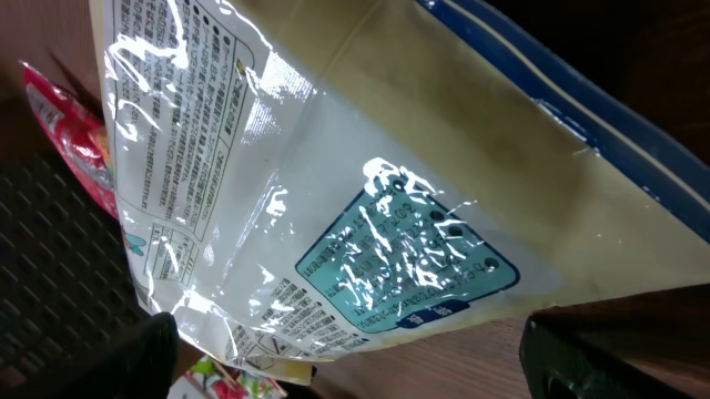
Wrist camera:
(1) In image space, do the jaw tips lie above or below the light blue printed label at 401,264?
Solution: Below.
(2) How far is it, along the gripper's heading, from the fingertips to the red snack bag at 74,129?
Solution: ~18.6 centimetres.
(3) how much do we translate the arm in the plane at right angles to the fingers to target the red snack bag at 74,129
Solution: Left by 20.4 centimetres and up by 0.9 centimetres.
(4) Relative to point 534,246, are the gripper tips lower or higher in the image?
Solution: Lower.
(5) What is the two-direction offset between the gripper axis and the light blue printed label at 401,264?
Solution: Right by 1.1 centimetres and up by 2.4 centimetres.
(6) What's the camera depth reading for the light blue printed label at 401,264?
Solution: ~8.1 centimetres.
